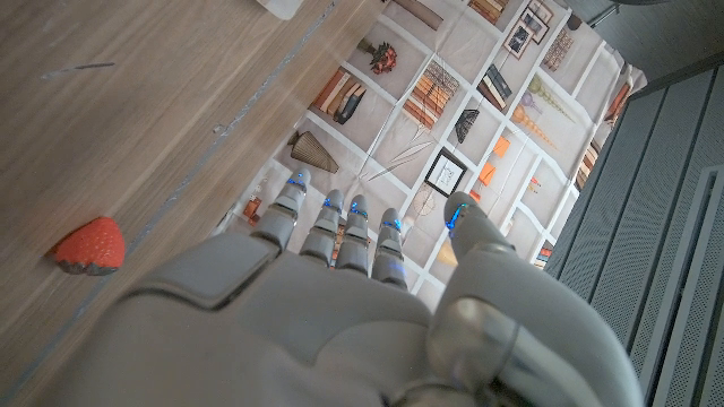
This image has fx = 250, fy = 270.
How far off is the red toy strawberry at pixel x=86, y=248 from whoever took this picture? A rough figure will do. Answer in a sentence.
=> The z-distance from the camera to the red toy strawberry at pixel x=86, y=248 is 21 centimeters.
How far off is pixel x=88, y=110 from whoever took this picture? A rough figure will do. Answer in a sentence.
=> The z-distance from the camera to pixel x=88, y=110 is 17 centimeters.
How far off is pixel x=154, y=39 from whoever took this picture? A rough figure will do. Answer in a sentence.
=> The z-distance from the camera to pixel x=154, y=39 is 18 centimeters.
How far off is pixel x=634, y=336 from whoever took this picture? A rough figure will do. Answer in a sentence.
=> The z-distance from the camera to pixel x=634, y=336 is 108 centimeters.
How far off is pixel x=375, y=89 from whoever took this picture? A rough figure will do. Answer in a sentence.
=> The z-distance from the camera to pixel x=375, y=89 is 69 centimeters.
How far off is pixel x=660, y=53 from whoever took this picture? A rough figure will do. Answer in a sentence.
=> The z-distance from the camera to pixel x=660, y=53 is 160 centimeters.
